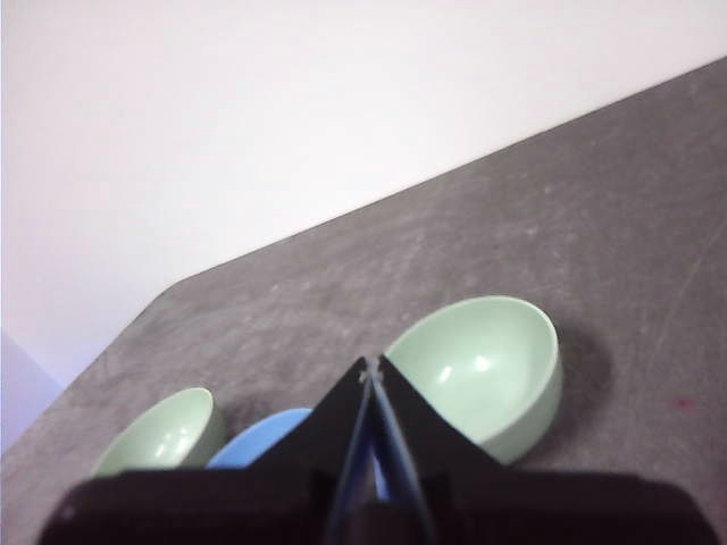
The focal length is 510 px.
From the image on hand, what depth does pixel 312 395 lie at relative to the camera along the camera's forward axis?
49.8cm

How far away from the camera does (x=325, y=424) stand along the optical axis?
94 millimetres

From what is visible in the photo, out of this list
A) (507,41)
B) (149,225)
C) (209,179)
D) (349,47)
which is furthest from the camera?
(149,225)

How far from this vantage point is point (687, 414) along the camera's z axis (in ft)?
0.956

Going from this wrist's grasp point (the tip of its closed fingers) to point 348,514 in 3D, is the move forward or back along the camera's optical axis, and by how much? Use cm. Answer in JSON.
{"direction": "back", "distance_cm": 5.6}

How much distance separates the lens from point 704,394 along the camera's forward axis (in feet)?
0.970

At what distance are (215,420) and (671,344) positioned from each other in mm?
370

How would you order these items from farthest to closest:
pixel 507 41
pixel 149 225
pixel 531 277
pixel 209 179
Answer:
pixel 149 225 → pixel 209 179 → pixel 507 41 → pixel 531 277

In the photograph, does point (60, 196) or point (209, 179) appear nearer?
point (209, 179)

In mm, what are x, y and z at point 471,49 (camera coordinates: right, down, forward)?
(136, -304, 704)

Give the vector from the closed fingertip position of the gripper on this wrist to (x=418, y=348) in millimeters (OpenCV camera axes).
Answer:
(36, 35, 268)

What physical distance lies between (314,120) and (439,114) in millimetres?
199

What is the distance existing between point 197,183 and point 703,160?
2.552 ft

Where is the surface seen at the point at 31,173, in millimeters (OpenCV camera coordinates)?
(-665, -191, 1001)

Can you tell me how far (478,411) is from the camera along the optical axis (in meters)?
0.372

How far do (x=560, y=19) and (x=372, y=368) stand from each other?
26.72 inches

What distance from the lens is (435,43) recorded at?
71.1 cm

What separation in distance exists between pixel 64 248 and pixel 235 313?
1.814 feet

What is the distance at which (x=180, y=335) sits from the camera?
32.62 inches

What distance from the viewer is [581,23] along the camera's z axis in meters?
0.655

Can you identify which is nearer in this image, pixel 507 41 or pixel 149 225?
pixel 507 41

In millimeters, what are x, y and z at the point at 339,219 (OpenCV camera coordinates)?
(-59, -89, 892)

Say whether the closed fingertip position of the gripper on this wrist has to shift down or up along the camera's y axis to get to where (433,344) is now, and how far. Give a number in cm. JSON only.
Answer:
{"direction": "down", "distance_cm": 3.2}

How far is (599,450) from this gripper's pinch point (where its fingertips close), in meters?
0.228

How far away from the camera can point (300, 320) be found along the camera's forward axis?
645 mm

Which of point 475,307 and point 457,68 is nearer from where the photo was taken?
point 475,307

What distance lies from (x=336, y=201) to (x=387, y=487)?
80.5cm
